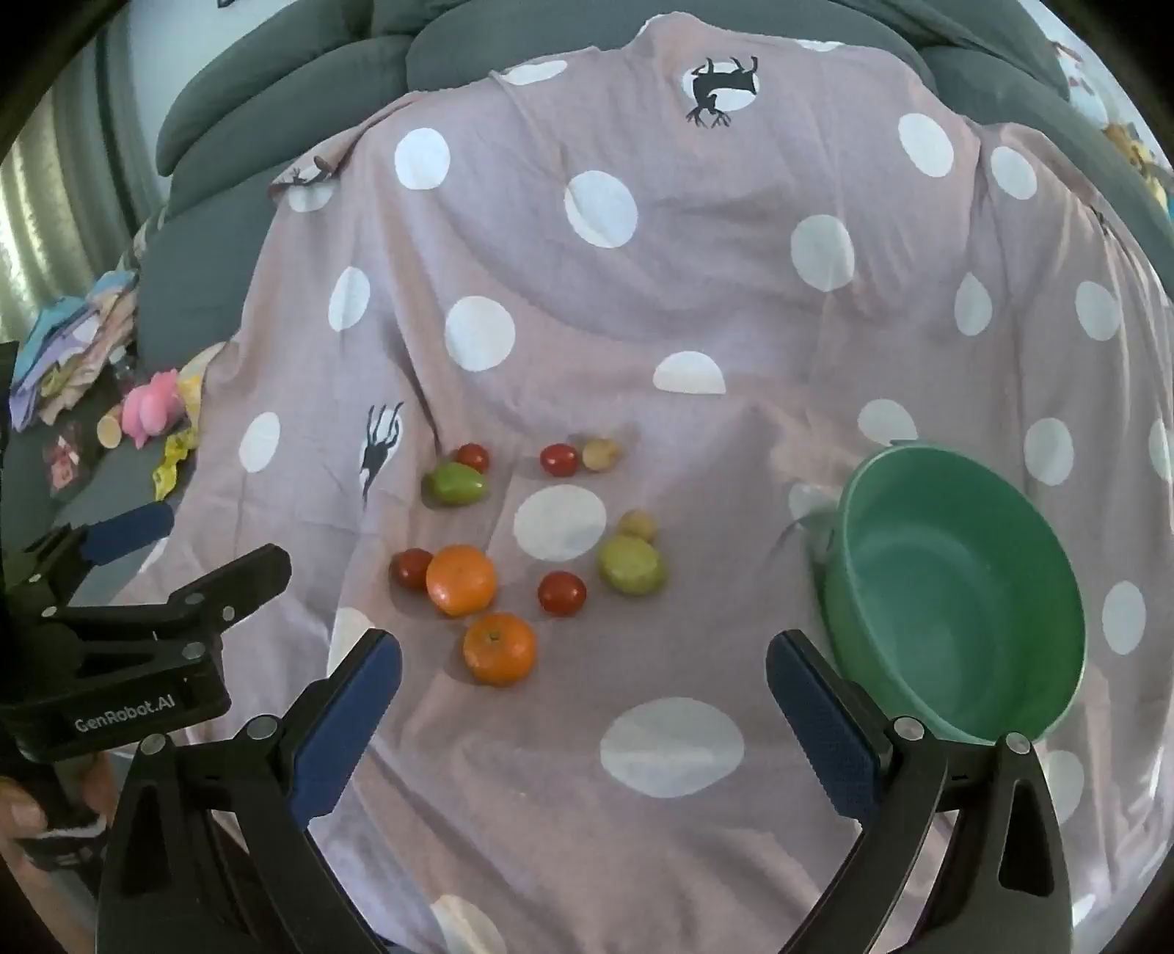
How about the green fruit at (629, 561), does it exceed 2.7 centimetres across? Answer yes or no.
Yes

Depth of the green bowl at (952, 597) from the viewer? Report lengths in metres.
Around 0.25 metres

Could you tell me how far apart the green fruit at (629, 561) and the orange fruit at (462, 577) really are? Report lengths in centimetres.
Around 10 centimetres

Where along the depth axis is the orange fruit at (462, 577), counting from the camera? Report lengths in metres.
Around 0.27 metres

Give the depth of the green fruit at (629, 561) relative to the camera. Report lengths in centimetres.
Around 27 centimetres

